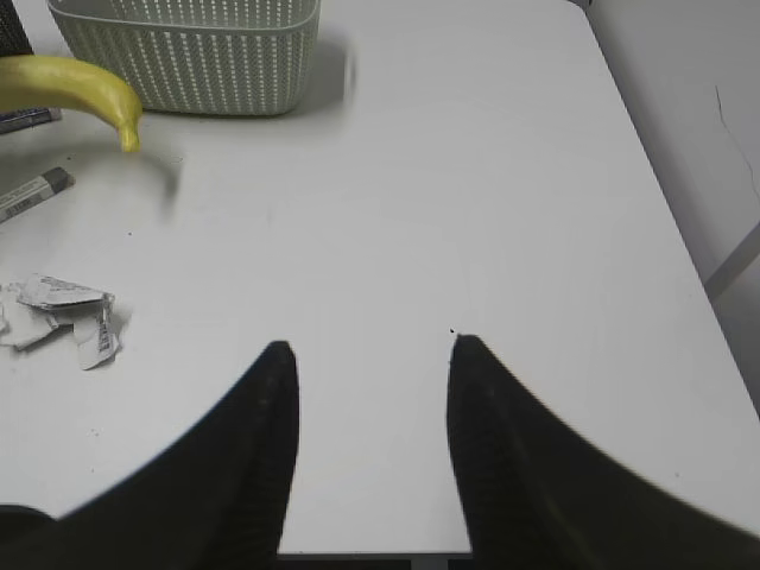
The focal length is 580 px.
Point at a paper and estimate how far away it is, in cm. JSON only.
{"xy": [40, 305], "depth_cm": 36.3}
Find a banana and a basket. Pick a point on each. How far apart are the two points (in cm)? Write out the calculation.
Banana: pixel (32, 80), depth ≈ 39.4 cm
Basket: pixel (194, 56), depth ≈ 45.1 cm
Offset in the image plane ≈ 9.7 cm
Depth offset = 45.1 − 39.4 = 5.7 cm
Distance = √(offset in the image plane² + depth offset²) = √(9.7² + 5.7²) = 11.3 cm
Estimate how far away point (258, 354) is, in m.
0.375
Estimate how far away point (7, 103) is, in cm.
40.4
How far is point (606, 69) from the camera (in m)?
0.595
